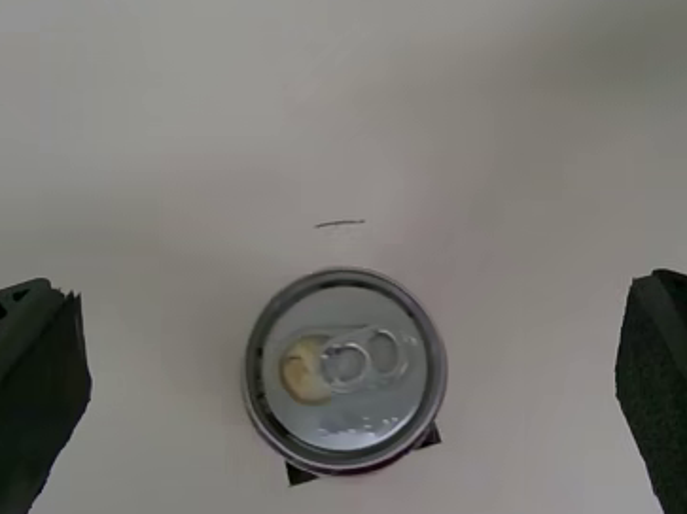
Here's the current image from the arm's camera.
For a two-finger grasp, how wide is the can (inches)?
Answer: Around 3.7 inches, I'd say.
Distance of the can from the lens (inches)?
Answer: Depth: 13.2 inches.
